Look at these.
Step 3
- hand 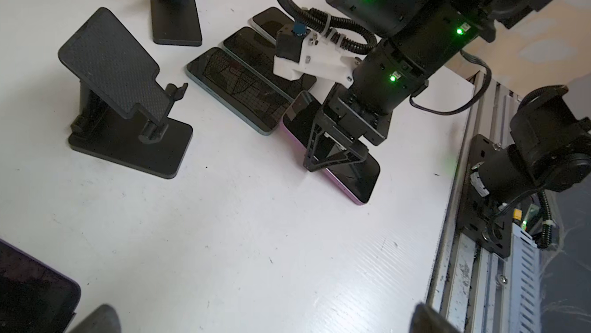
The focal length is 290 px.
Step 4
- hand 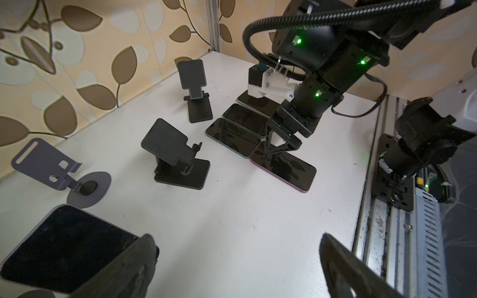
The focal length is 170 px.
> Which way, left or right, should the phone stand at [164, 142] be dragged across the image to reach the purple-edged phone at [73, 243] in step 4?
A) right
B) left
B
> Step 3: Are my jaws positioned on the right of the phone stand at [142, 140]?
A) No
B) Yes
B
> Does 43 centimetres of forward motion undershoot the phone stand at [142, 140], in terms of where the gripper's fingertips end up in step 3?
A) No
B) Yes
A
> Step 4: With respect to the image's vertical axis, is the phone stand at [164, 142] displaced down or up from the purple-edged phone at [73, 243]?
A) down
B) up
B
